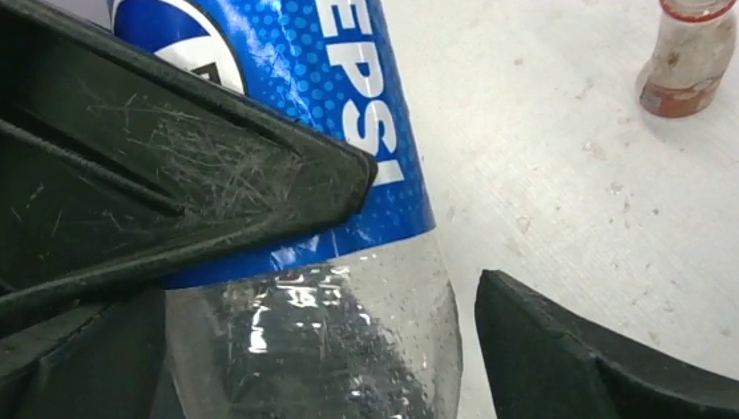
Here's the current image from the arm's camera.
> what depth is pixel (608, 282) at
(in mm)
441mm
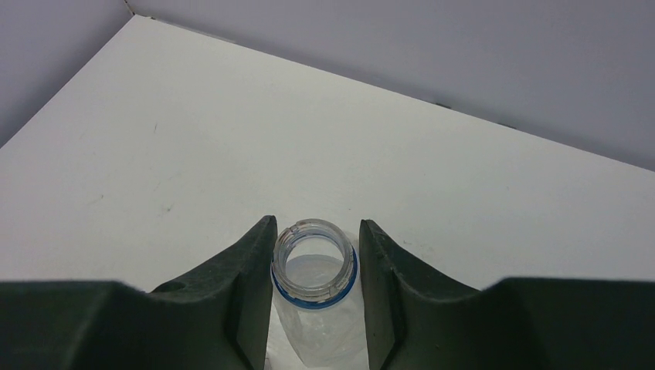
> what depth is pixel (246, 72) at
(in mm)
512mm
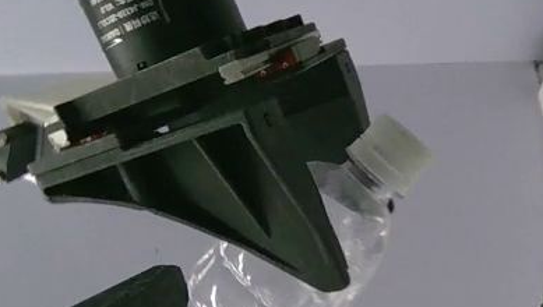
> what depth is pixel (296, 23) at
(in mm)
264mm
